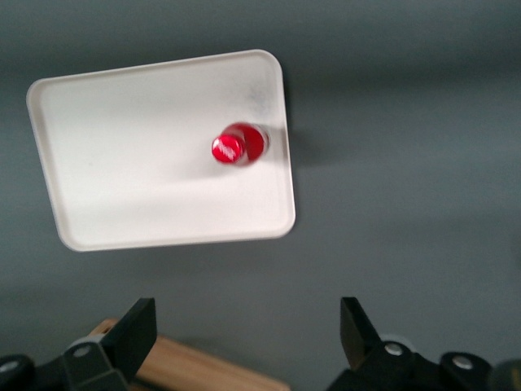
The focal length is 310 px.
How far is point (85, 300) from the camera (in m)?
0.534
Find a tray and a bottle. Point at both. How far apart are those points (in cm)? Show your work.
Tray: at (130, 163), depth: about 47.6 cm
Bottle: at (237, 145), depth: about 27.6 cm
Gap across the image: about 18.0 cm
Depth gap = 47.6 - 27.6 = 20.0 cm
Total distance = sqrt(gap across the image^2 + depth gap^2) = sqrt(18.0^2 + 20.0^2) = 26.9 cm
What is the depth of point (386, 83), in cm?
42.8
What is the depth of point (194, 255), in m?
0.502
